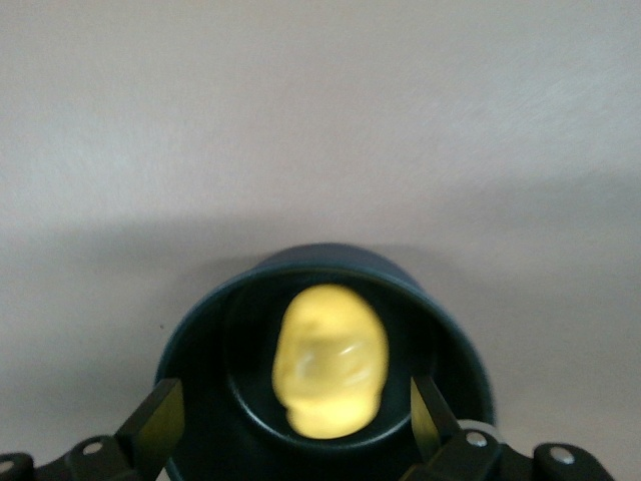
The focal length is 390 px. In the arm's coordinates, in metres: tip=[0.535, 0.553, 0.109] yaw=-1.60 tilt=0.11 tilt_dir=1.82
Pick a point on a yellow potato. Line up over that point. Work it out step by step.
Yellow potato: pixel (331, 362)
Spot straight below the gripper: (314, 329)
Offset right in the picture ≈ 0.010 m
Offset up in the picture ≈ -0.018 m
Picture right, in the arm's axes = (cos(yaw), sin(yaw)) = (cos(-1.60), sin(-1.60)) = (-0.029, -1.000)
Picture up, in the arm's axes = (-sin(yaw), cos(yaw)) = (1.000, -0.029)
Move = offset right × picture right + offset up × picture up = 0.010 × (-0.029, -1.000) + (-0.018) × (1.000, -0.029) = (-0.018, -0.009) m
Target = tip + move = (0.535, 0.553) + (-0.018, -0.009) = (0.517, 0.544) m
Length of the move = √((-0.018)² + (-0.009)²) = 0.02012 m
Lined up already (within 0.02 m)? 0.02012 ≥ 0.02, so no
